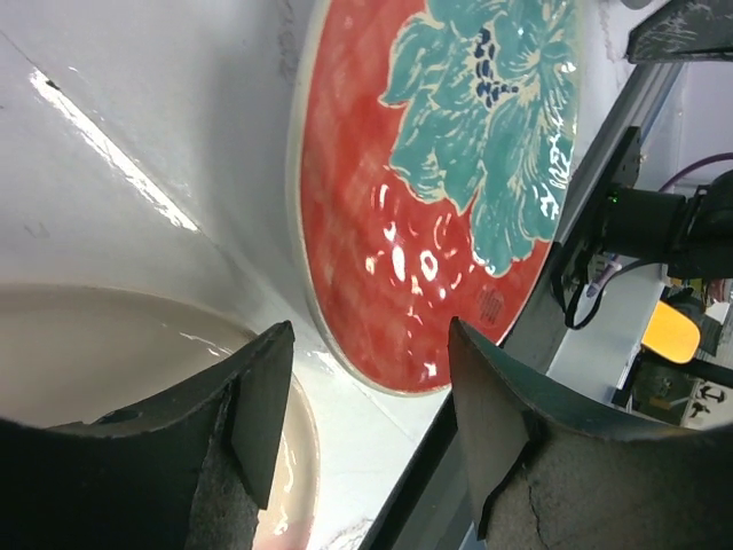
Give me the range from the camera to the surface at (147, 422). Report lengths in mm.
69 mm
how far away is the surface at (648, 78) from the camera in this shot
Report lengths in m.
0.454 m
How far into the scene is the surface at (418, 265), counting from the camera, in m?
0.205 m
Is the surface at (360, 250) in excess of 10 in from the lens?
no
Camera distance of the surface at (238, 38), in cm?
12.8 cm
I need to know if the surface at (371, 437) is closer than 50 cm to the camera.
yes
